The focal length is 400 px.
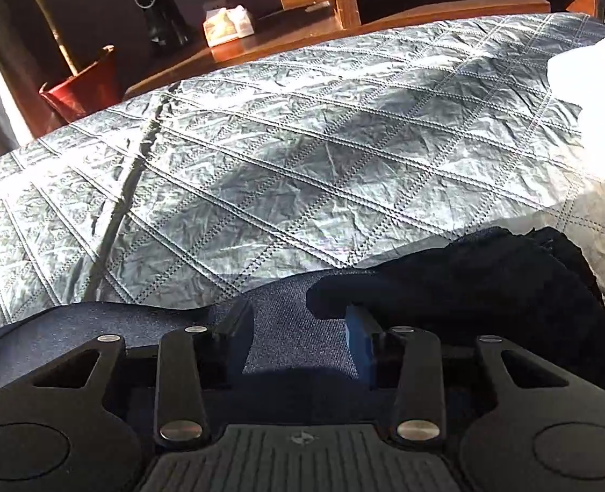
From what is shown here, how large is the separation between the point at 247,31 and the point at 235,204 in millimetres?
875

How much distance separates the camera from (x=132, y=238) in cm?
29.8

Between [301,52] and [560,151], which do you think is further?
[301,52]

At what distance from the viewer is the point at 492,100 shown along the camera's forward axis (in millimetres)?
308

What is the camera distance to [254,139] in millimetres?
348

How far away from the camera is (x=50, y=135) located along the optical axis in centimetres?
51.9

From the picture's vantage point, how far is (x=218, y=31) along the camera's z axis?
3.191 ft

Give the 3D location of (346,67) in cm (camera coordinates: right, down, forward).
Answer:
(4.8, -19.1, 40.1)

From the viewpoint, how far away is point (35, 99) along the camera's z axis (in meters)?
1.010

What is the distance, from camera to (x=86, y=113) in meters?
0.958

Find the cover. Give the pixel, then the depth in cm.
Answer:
[249,159], 33.1 cm

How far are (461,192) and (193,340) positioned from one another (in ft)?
0.690

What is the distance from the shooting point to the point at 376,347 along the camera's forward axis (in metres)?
0.096

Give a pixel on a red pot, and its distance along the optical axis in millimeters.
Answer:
(83,85), 904 millimeters

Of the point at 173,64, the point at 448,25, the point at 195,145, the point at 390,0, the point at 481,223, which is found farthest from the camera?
the point at 173,64

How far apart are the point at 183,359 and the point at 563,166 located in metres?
0.276

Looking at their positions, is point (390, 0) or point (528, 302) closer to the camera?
point (528, 302)

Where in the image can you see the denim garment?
[293, 332]

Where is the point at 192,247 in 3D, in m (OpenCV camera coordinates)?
(-0.077, 0.002, 0.275)

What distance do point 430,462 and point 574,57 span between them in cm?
27.1
